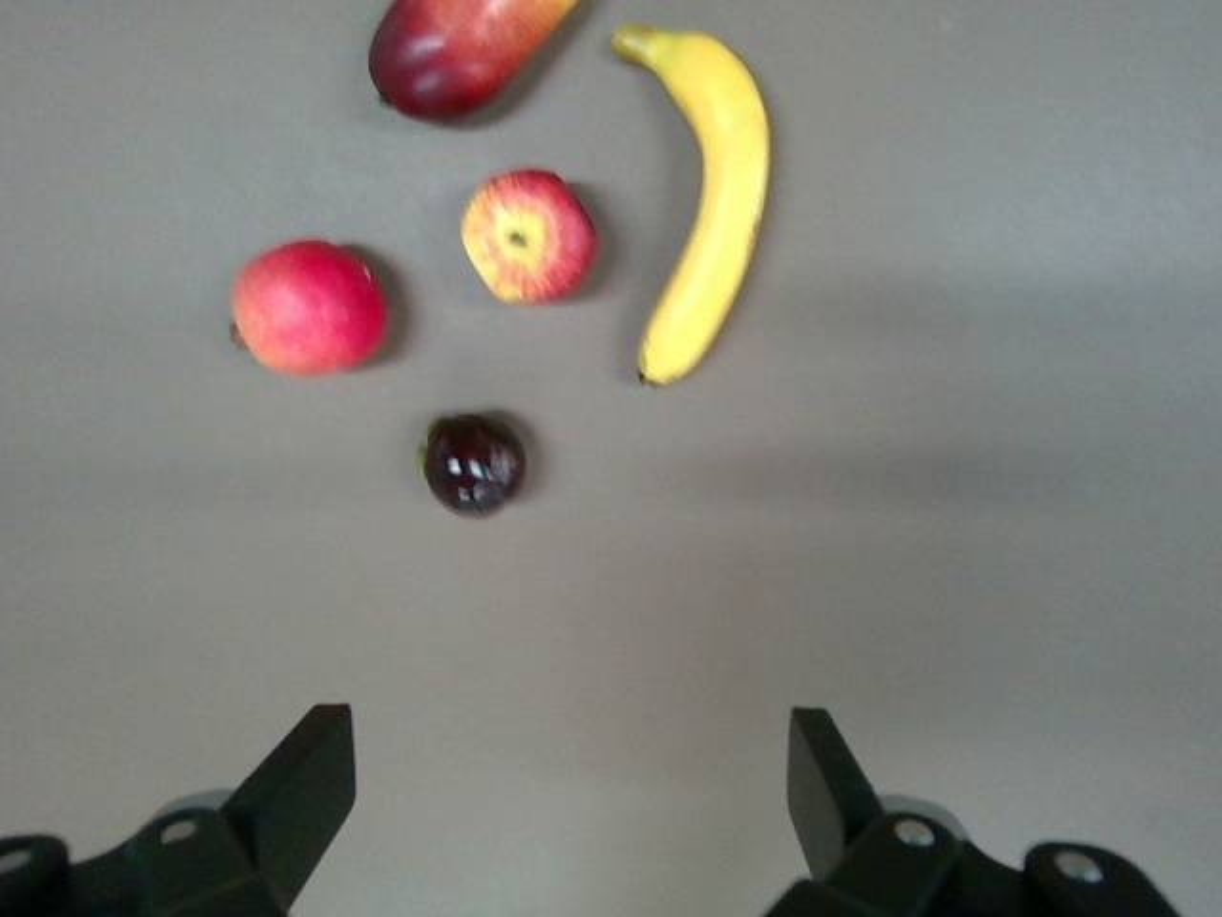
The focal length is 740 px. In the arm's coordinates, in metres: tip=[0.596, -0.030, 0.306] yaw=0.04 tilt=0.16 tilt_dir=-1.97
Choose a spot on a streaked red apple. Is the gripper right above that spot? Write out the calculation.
Streaked red apple: at (526, 235)
Going straight down, the gripper lands at: (633, 453)
Offset right in the picture ≈ -0.049 m
Offset up in the picture ≈ 0.127 m
Picture right, in the arm's axes = (cos(yaw), sin(yaw)) = (cos(0.04), sin(0.04)) = (0.999, 0.040)
Picture up, in the arm's axes = (-sin(yaw), cos(yaw)) = (-0.040, 0.999)
Move = offset right × picture right + offset up × picture up = -0.049 × (0.999, 0.040) + 0.127 × (-0.040, 0.999) = (-0.054, 0.125) m
Goal = tip + move = (0.596, -0.030) + (-0.054, 0.125) = (0.542, 0.095) m
Distance to move = √((-0.054)² + 0.125²) = 0.136 m
Lined up (within 0.02 m)? 0.136 ≥ 0.02, so no
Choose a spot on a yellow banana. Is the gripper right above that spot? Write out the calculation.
Yellow banana: at (713, 190)
Going straight down, the gripper lands at: (633, 453)
Offset right in the picture ≈ 0.046 m
Offset up in the picture ≈ 0.150 m
Picture right, in the arm's axes = (cos(yaw), sin(yaw)) = (cos(0.04), sin(0.04)) = (0.999, 0.040)
Picture up, in the arm's axes = (-sin(yaw), cos(yaw)) = (-0.040, 0.999)
Move = offset right × picture right + offset up × picture up = 0.046 × (0.999, 0.040) + 0.150 × (-0.040, 0.999) = (0.040, 0.152) m
Goal = tip + move = (0.596, -0.030) + (0.040, 0.152) = (0.636, 0.122) m
Distance to move = √(0.040² + 0.152²) = 0.157 m
Lined up (within 0.02 m)? 0.157 ≥ 0.02, so no
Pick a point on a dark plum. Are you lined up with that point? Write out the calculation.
Dark plum: at (472, 463)
Going straight down, the gripper lands at: (633, 453)
Offset right in the picture ≈ -0.089 m
Offset up in the picture ≈ 0.006 m
Picture right, in the arm's axes = (cos(yaw), sin(yaw)) = (cos(0.04), sin(0.04)) = (0.999, 0.040)
Picture up, in the arm's axes = (-sin(yaw), cos(yaw)) = (-0.040, 0.999)
Move = offset right × picture right + offset up × picture up = -0.089 × (0.999, 0.040) + 0.006 × (-0.040, 0.999) = (-0.089, 0.002) m
Goal = tip + move = (0.596, -0.030) + (-0.089, 0.002) = (0.507, -0.028) m
Distance to move = √((-0.089)² + 0.002²) = 0.089 m
Lined up (within 0.02 m)? 0.089 ≥ 0.02, so no
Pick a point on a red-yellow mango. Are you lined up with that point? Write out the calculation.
Red-yellow mango: at (455, 48)
Going straight down, the gripper lands at: (633, 453)
Offset right in the picture ≈ -0.081 m
Offset up in the picture ≈ 0.217 m
Picture right, in the arm's axes = (cos(yaw), sin(yaw)) = (cos(0.04), sin(0.04)) = (0.999, 0.040)
Picture up, in the arm's axes = (-sin(yaw), cos(yaw)) = (-0.040, 0.999)
Move = offset right × picture right + offset up × picture up = -0.081 × (0.999, 0.040) + 0.217 × (-0.040, 0.999) = (-0.090, 0.214) m
Goal = tip + move = (0.596, -0.030) + (-0.090, 0.214) = (0.506, 0.184) m
Distance to move = √((-0.090)² + 0.214²) = 0.232 m
Lined up (within 0.02 m)? 0.232 ≥ 0.02, so no
